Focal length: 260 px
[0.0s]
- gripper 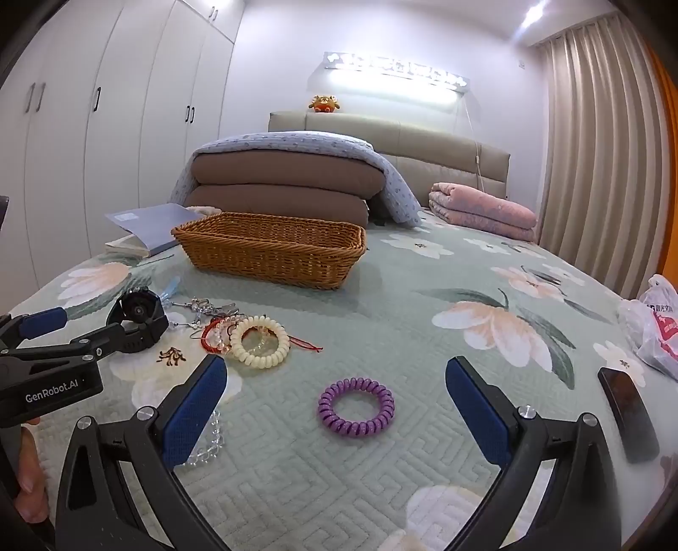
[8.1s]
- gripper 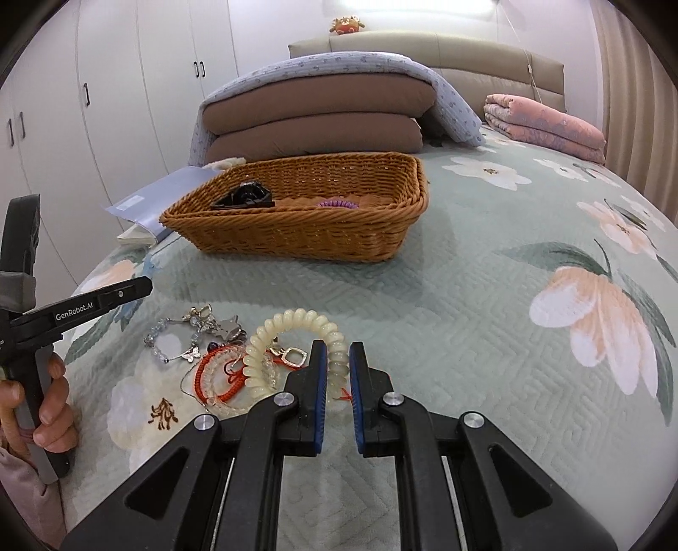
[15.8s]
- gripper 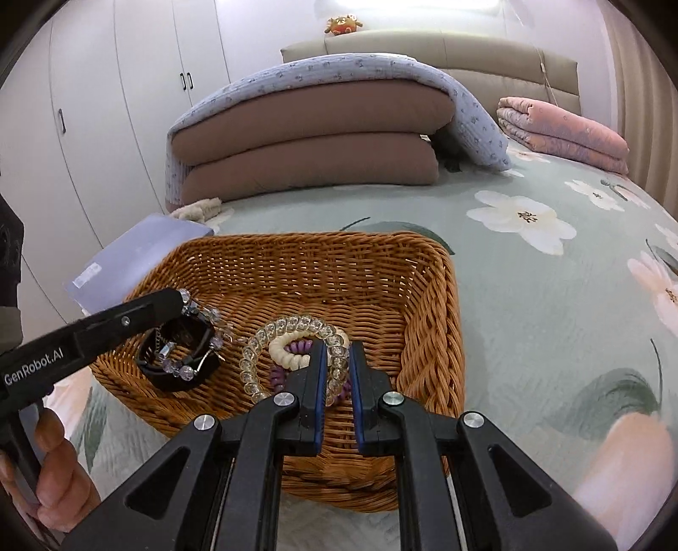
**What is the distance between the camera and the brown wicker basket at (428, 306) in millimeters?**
163 mm

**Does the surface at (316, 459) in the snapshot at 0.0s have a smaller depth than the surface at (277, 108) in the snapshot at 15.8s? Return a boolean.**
True

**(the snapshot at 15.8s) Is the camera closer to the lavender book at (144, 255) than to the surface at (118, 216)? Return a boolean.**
True

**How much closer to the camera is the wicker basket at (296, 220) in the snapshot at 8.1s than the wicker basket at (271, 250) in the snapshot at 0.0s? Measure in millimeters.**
119 mm

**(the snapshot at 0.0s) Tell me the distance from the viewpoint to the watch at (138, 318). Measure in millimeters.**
204 mm

